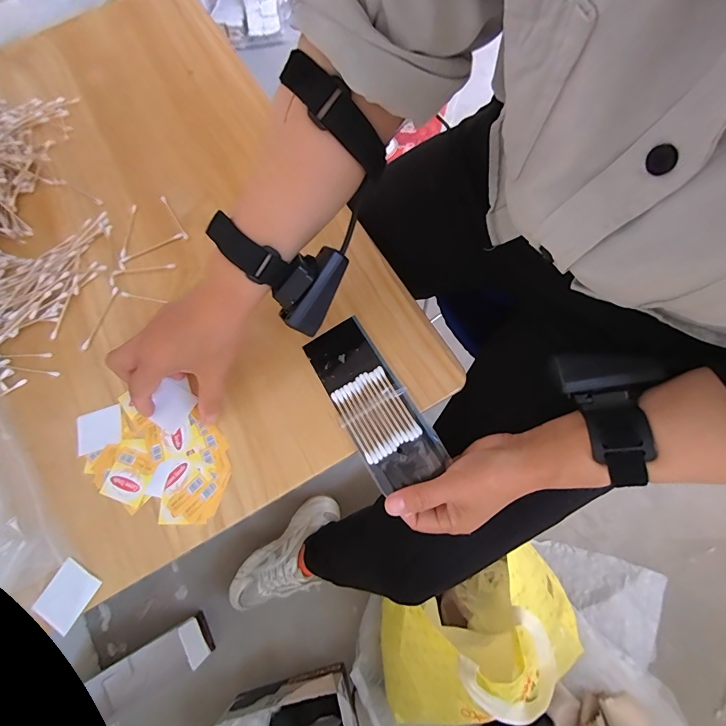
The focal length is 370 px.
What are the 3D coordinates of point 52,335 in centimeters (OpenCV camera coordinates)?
(-32.4, -2.9, 39.1)

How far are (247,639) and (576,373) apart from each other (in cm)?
84.5

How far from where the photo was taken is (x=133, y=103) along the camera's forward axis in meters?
0.507

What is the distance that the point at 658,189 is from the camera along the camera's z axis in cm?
17.0

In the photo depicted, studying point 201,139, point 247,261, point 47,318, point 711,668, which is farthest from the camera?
point 711,668

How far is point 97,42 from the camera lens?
0.552 metres

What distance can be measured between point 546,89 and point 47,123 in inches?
24.64

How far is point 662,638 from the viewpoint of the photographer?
0.703 m

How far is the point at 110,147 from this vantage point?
480mm

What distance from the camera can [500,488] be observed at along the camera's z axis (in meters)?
0.280

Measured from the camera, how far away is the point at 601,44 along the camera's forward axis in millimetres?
140

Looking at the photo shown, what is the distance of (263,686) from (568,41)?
1.006 metres

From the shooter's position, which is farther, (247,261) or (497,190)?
(497,190)

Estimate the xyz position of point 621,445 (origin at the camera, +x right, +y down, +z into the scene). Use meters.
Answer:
(0.174, 0.055, 0.252)

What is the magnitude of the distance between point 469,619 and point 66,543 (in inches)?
21.89

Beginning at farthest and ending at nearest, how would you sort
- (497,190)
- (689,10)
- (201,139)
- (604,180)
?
1. (201,139)
2. (497,190)
3. (604,180)
4. (689,10)

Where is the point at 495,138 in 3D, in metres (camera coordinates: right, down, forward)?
(0.114, -0.194, 0.323)

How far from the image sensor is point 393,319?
363mm

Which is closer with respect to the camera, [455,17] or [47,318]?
[455,17]

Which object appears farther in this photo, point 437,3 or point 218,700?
point 218,700

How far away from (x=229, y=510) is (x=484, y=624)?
476 millimetres

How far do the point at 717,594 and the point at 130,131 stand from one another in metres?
1.266

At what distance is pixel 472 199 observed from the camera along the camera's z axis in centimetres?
39.1
